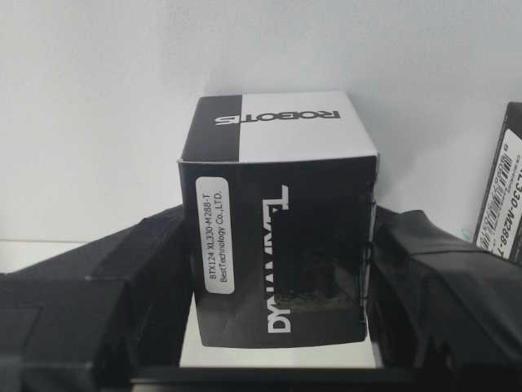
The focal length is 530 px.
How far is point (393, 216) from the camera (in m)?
0.130
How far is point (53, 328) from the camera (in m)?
0.079
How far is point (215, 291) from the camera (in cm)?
14.0
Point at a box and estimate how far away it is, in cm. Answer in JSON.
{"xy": [278, 167], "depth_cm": 12.1}
